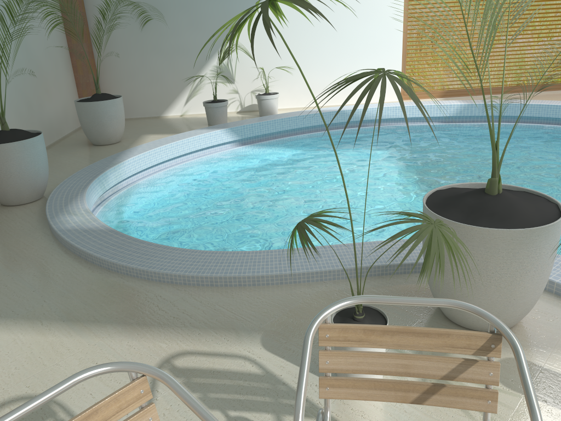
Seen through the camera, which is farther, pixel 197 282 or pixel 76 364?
pixel 197 282

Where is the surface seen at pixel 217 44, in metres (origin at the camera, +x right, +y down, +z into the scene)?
(-1.10, -2.90, 8.47)

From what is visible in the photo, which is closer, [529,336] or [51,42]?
[529,336]

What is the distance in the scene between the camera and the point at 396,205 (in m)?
4.93

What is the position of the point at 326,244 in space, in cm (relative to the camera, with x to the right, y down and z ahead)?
(40, 29, 419)

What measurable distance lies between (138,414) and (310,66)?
801 centimetres

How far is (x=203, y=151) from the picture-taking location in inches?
284

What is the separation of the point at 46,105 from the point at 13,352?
5.50 meters

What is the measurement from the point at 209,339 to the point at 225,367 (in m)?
0.26

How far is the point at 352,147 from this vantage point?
7133 mm

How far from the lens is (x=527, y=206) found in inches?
91.5

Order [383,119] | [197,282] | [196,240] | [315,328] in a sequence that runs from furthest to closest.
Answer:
[383,119] > [196,240] > [197,282] > [315,328]

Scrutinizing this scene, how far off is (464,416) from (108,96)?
6380mm

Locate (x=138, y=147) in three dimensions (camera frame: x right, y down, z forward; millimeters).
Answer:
(-1885, -842, 6467)

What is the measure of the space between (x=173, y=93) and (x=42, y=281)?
6024 mm

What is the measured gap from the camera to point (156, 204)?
5.34m

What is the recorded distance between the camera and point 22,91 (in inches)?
254

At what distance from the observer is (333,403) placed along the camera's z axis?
2.12 meters

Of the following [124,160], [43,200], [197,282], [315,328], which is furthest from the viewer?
[124,160]

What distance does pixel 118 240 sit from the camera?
12.1 feet

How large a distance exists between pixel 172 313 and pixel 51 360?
0.67 m

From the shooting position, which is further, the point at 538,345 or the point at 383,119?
the point at 383,119

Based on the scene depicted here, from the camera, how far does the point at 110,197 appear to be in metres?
5.65
